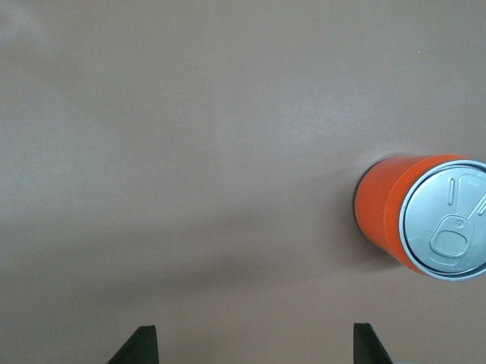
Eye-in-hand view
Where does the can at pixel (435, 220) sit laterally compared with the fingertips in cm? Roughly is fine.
Roughly 22 centimetres right.

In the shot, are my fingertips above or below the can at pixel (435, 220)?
In the shot, the fingertips are below the can at pixel (435, 220).

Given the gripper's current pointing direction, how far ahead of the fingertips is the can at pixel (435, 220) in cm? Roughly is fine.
28 centimetres in the pointing direction.

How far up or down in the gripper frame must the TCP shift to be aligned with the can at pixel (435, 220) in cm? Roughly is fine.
A correction of 1 centimetre up.

